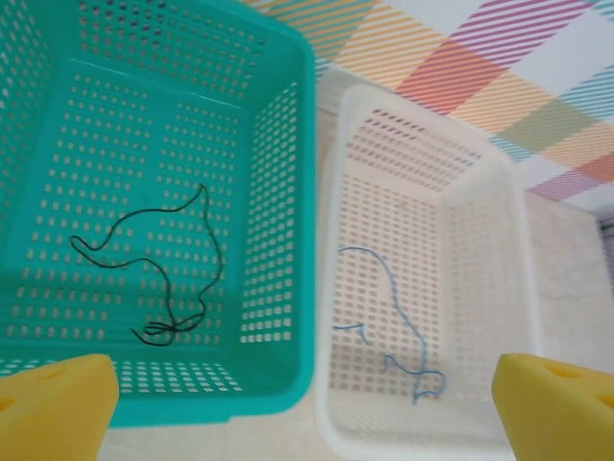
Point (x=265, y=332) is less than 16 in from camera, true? yes
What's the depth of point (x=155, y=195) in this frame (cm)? 36.5 cm, roughly.
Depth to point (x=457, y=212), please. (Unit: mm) I'd estimate 513 mm.
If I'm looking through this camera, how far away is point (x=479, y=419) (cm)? Somewhere near 39.2 cm.
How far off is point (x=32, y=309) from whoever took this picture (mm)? The depth is 297 mm.
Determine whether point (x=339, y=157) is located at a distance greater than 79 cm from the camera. no
